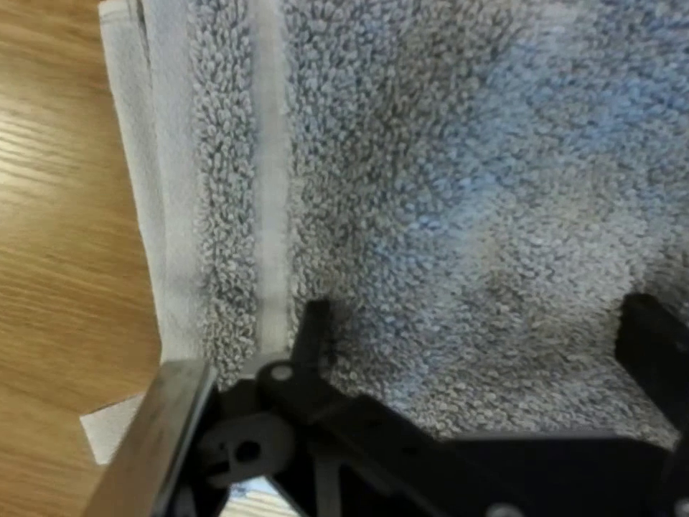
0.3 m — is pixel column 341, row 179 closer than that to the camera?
Yes.
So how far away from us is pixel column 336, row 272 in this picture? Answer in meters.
I'd estimate 0.156 m.
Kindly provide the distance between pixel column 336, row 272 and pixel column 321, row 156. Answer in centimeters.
My estimate is 3.4 cm.
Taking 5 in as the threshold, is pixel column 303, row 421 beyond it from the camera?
No.
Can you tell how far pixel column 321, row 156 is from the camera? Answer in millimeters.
Roughly 147 mm.
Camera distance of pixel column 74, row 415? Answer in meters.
The depth is 0.204 m.
